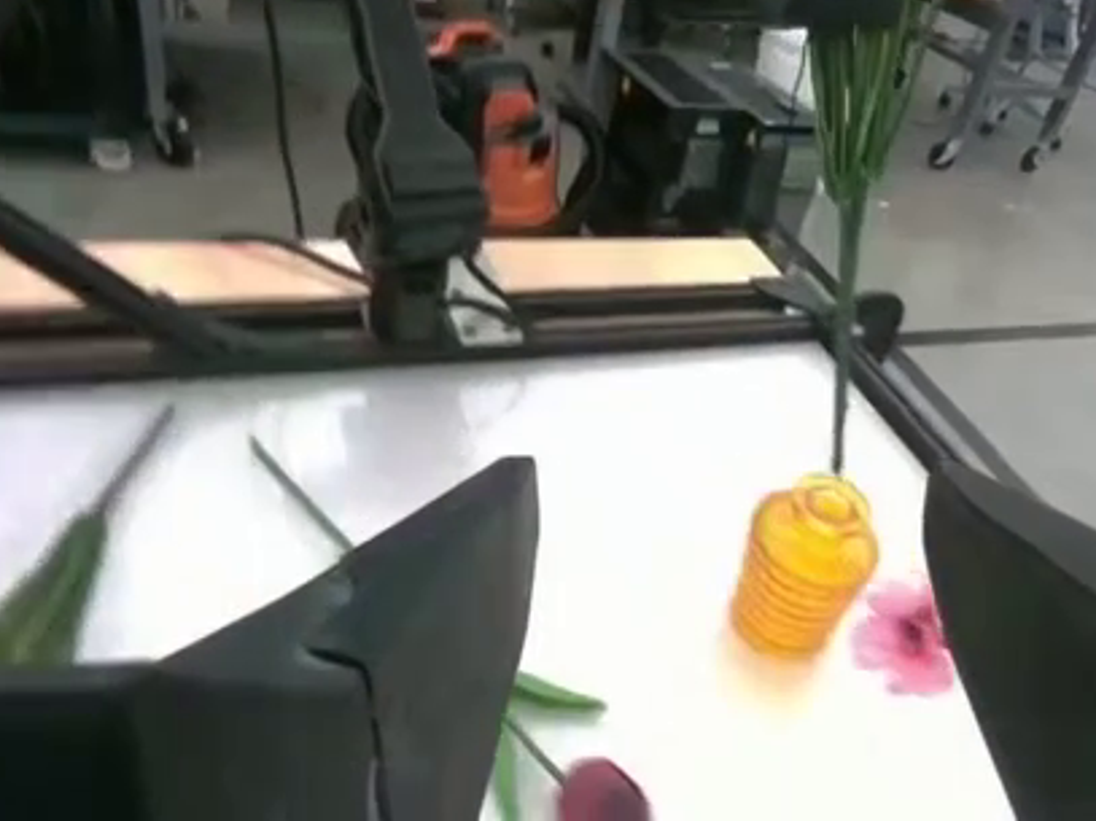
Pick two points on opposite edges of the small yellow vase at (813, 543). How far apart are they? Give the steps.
Physical span: about 10.9 cm
Edges: (788, 658), (829, 474)
Apparent span = sqrt((829 - 788)^2 + (658 - 474)^2) = 189 px
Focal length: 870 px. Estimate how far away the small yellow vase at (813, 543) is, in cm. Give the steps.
Distance from the camera = focal length * physical span / apparent span = 870 * 10.9 / 189 = 50.2 cm
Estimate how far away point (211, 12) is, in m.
2.534
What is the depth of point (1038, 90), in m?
3.871
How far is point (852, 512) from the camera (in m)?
0.468
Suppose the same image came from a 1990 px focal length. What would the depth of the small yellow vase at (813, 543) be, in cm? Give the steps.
Distance from the camera = focal length * physical span / apparent span = 1990 * 10.9 / 189 = 114.8 cm
